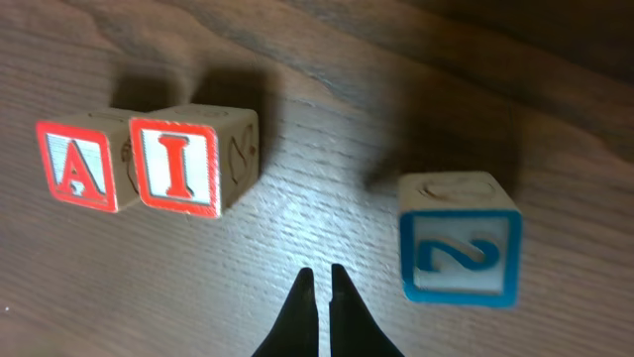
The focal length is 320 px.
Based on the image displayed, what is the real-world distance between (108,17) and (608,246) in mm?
193

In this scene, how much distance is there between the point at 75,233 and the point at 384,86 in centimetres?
16.9

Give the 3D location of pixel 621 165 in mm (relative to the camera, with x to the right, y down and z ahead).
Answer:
(92, -4, 95)

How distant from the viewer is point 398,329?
135 millimetres

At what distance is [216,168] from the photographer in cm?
9.5

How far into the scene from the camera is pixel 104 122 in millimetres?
111

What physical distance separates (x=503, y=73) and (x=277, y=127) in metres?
0.074

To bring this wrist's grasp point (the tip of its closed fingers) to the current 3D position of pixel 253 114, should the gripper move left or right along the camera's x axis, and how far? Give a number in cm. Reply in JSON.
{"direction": "left", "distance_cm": 2.1}

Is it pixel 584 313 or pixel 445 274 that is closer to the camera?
pixel 445 274

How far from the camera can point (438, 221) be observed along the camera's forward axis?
8.3 centimetres

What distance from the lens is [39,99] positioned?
14.1 centimetres

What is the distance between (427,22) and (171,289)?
0.528 feet

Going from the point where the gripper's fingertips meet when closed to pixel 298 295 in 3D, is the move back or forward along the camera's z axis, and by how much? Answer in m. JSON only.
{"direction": "back", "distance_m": 0.021}

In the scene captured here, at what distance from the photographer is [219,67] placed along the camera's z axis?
0.116 meters

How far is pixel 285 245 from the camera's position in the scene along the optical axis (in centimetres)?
13.5

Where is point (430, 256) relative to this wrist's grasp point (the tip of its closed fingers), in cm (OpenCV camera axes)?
(3.2, -1.4, -0.9)

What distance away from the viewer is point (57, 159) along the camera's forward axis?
4.33 inches

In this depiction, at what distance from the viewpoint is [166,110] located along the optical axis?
0.108 meters

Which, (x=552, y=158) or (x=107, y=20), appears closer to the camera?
(x=552, y=158)

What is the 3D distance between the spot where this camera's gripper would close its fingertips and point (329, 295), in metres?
0.046

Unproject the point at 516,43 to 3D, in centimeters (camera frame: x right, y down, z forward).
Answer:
(5.8, -3.9, 9.2)

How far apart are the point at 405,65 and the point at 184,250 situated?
12.3cm

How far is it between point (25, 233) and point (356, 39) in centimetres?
20.1

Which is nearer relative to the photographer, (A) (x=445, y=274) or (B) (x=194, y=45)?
(A) (x=445, y=274)

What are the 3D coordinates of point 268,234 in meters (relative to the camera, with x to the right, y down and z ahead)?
(-0.019, 0.024, 0.135)
